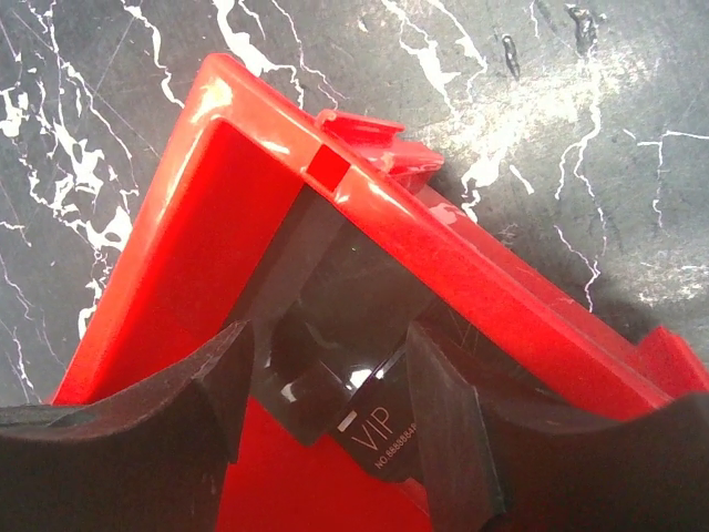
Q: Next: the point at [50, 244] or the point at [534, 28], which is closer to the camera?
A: point at [534, 28]
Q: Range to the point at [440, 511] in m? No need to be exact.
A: 0.10
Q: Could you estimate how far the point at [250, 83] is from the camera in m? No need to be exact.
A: 0.09
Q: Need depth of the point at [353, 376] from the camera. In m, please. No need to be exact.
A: 0.16
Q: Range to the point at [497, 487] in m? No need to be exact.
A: 0.07
